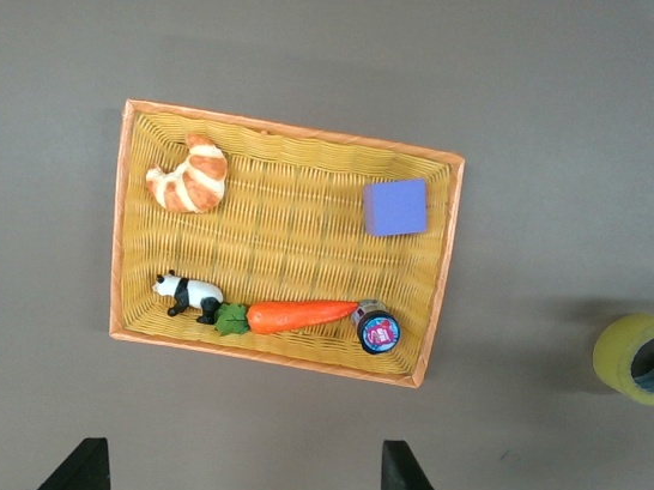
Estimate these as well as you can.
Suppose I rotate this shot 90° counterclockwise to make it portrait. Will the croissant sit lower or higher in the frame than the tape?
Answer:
lower
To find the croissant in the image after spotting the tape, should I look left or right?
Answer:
left
